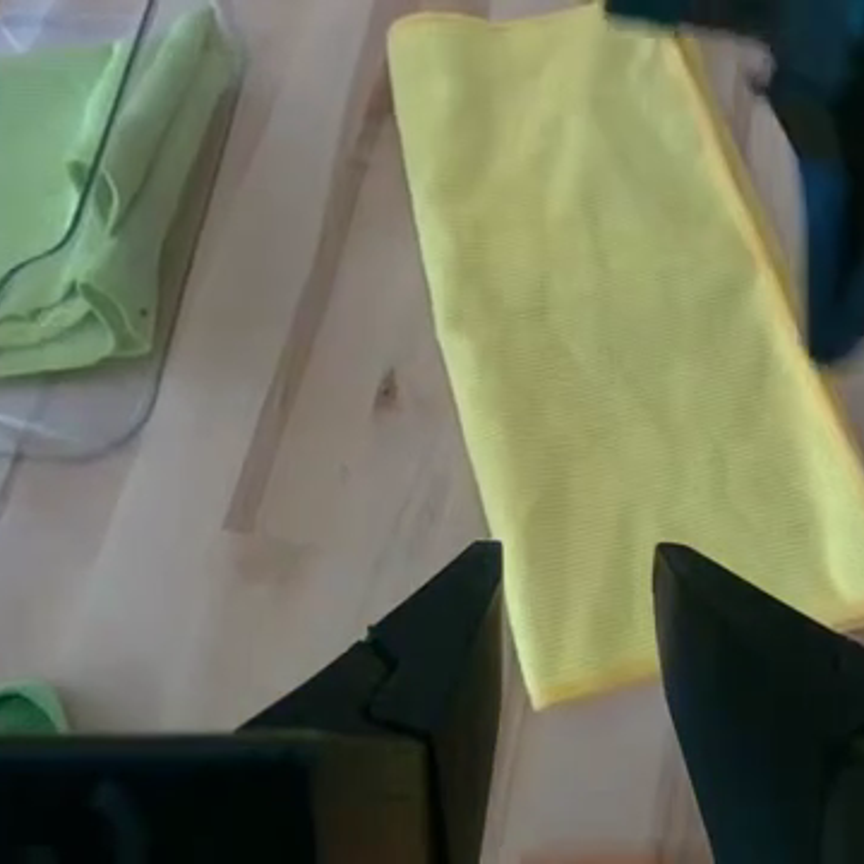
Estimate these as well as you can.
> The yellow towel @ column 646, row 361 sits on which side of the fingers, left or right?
Right
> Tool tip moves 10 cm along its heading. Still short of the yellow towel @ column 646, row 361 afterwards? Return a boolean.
True
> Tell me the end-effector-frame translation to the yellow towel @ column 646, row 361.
4.4 cm to the right; 2.2 cm down; 20.7 cm forward
